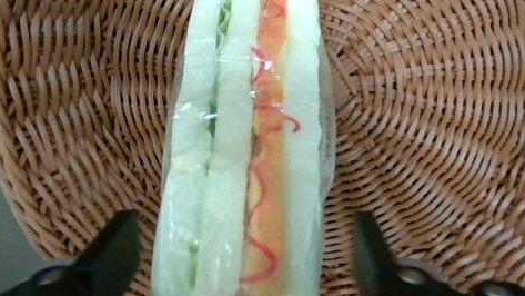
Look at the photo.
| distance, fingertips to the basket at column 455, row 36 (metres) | 0.128 |
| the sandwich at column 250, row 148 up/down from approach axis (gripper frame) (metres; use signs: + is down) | -0.037 |
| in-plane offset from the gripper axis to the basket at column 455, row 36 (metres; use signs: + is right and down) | (0.095, -0.068) |
